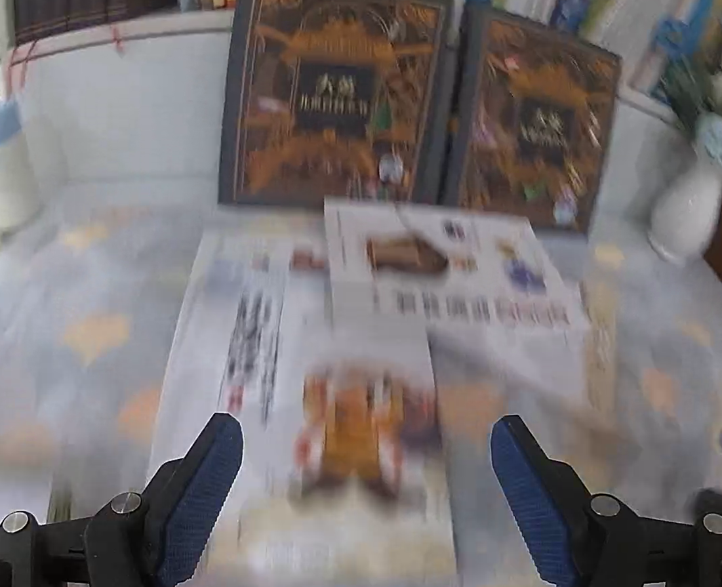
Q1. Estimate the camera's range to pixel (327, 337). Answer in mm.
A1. 290 mm

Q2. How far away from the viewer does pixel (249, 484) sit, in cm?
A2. 20.2 cm

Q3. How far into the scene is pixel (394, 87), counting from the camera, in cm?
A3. 35.8 cm

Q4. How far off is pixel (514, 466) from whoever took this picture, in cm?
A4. 9.4 cm

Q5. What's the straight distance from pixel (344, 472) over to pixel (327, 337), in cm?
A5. 10.2 cm

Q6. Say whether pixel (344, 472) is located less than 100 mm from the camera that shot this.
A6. No

